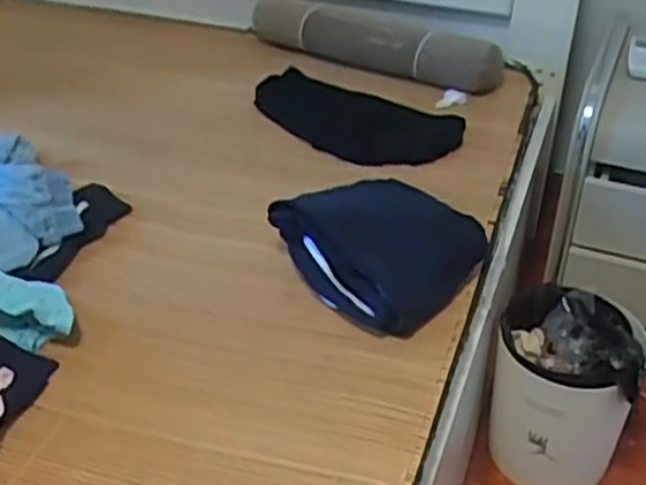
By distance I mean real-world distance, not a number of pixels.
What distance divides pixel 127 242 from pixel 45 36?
686 millimetres

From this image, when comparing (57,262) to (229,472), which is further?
(57,262)

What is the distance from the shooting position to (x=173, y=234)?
1.088m

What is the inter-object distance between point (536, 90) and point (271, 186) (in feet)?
1.997

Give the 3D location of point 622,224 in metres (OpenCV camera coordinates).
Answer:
(0.505, -0.031, 1.291)

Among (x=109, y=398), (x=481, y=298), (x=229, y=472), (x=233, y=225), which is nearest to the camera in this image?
(x=229, y=472)

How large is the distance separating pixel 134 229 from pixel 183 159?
175 millimetres

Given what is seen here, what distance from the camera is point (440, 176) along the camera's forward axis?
1164 mm

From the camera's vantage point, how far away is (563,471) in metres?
1.154

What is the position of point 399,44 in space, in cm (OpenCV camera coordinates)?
(14.2, -36.9, 145.5)

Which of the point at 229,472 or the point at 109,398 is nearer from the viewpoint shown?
the point at 229,472

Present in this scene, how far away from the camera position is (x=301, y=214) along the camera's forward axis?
3.061 feet

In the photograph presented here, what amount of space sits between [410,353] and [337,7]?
2.730 ft

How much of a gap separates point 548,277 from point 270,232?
1.895 ft

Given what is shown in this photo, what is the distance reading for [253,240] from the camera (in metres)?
1.050

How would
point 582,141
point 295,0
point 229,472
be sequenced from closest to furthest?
point 229,472 < point 582,141 < point 295,0

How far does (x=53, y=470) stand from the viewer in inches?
30.70

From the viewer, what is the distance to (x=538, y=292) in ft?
3.814

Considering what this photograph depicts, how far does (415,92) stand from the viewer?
1.390 meters

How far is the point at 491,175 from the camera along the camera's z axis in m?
1.144

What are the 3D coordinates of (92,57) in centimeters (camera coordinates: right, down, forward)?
(-42.8, -34.6, 149.5)

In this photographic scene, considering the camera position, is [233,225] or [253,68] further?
[253,68]

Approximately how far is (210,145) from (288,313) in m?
0.412
